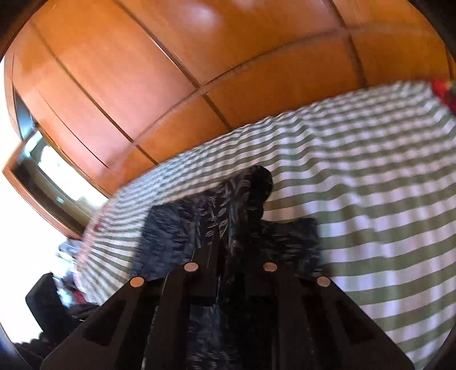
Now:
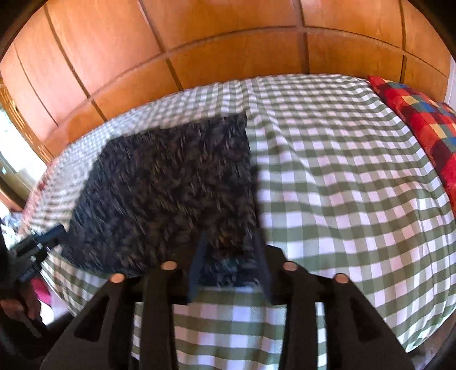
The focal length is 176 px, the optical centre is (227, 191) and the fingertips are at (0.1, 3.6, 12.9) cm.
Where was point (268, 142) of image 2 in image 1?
[348, 224]
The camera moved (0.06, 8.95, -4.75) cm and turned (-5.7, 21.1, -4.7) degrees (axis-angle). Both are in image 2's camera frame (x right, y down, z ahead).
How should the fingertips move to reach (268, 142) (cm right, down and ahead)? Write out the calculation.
Same point in image 1: (348, 224)
Lens distortion: too large to triangulate
Estimated depth ≈ 22.4 cm
Right of the camera ≈ 5.5 cm
Down from the camera ≈ -6.6 cm
From the fingertips = (right, down, depth) − fingertips = (5.5, -6.6, 22.4) − (0.1, 3.6, 12.9) = (5.4, -10.2, 9.5) cm
Between the fingers? no
